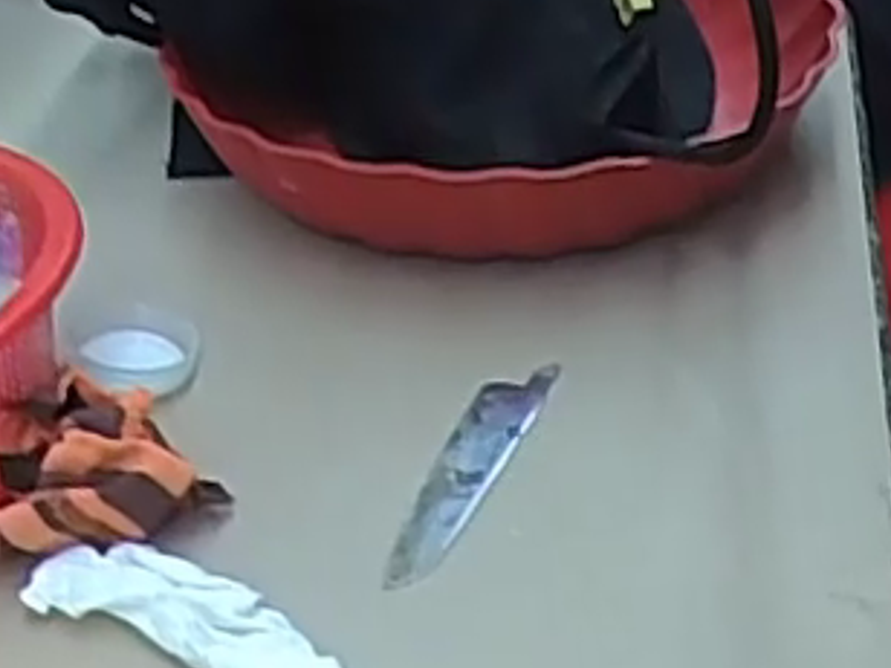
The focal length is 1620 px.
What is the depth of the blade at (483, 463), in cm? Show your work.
Edge pixels: (533, 372), (396, 588)
Real size ≈ 7.6 cm
Size in the image = sqrt((533 - 396)^2 + (588 - 372)^2) = 256 px
Depth = focal length * real size / size in the image = 1620 * 7.6 / 256 = 48.1 cm
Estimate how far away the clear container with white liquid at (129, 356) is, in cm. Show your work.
Edge pixels: (78, 348), (195, 371)
Real size ≈ 3.8 cm
Size in the image = sqrt((195 - 78)^2 + (371 - 348)^2) = 119 px
Depth = focal length * real size / size in the image = 1620 * 3.8 / 119 = 51.7 cm
